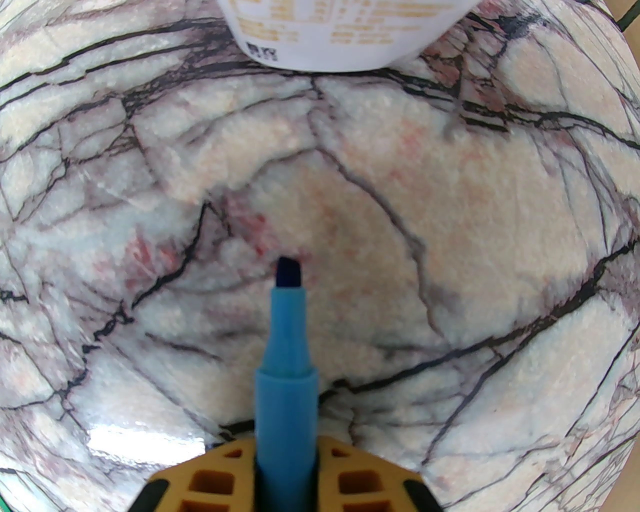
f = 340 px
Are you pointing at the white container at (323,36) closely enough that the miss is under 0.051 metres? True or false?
False
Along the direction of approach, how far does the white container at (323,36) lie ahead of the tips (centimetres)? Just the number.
2.5
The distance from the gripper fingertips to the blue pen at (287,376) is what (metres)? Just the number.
0.034
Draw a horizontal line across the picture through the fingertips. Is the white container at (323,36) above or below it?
Above
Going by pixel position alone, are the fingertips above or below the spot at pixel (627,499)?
Above
